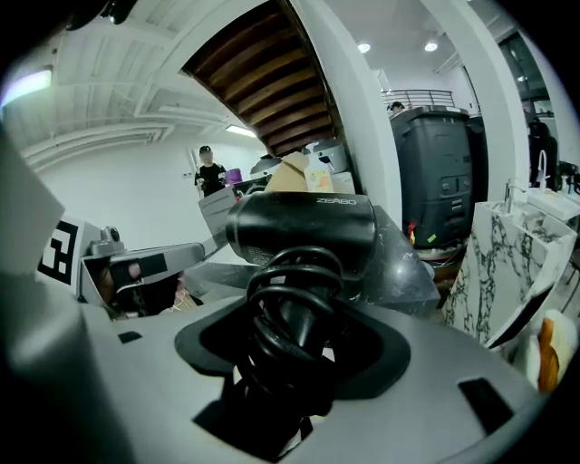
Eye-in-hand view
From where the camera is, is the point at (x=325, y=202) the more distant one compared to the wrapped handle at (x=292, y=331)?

yes

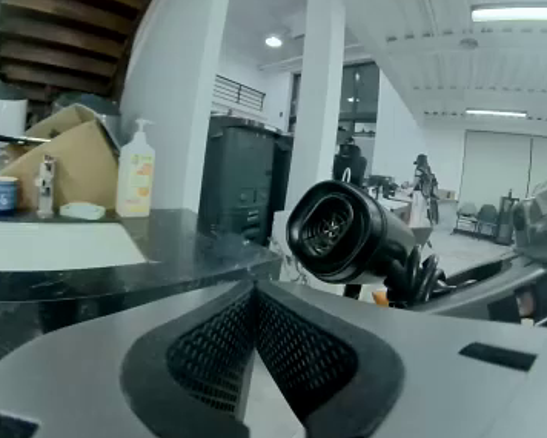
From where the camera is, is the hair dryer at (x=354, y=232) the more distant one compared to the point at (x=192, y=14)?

no

